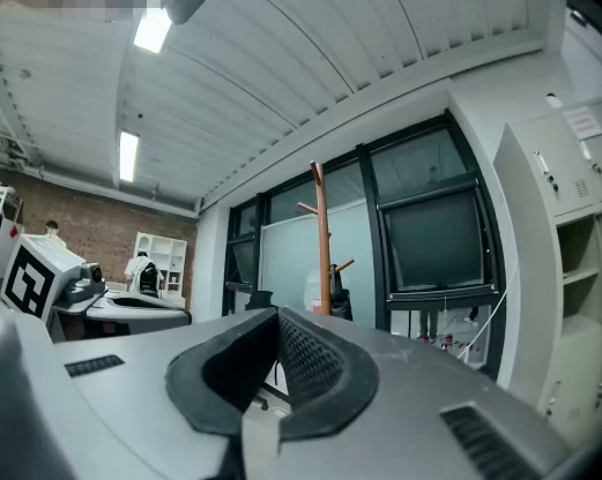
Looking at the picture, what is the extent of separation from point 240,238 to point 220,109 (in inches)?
83.53

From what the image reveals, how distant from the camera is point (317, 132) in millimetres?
1686

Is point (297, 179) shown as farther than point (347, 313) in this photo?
Yes

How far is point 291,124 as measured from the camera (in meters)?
1.738

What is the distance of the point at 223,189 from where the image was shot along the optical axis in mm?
2939

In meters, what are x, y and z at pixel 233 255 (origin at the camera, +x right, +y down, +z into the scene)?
(-1.291, 0.320, 3.231)

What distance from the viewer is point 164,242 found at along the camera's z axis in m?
3.001

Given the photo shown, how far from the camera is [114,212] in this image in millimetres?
2369

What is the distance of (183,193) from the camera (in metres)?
3.212

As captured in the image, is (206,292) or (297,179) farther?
(206,292)

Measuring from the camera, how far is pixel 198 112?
1.399 meters

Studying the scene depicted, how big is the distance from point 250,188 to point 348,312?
2542 mm

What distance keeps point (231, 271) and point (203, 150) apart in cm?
223.5

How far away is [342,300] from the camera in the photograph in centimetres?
54.1

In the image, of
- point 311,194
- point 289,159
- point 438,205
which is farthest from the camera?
point 311,194

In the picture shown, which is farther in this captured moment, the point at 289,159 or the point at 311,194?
the point at 311,194

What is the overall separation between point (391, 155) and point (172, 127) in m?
2.547

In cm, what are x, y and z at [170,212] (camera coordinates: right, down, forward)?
(-296.1, -57.3, 328.9)

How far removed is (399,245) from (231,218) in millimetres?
2985

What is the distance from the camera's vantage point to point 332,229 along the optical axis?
1922mm

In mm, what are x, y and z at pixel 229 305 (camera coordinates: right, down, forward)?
(-1364, 1302, 3155)

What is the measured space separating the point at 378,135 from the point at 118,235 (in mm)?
4671

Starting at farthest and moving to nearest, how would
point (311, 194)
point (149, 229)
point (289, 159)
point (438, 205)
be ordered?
point (149, 229) → point (311, 194) → point (289, 159) → point (438, 205)
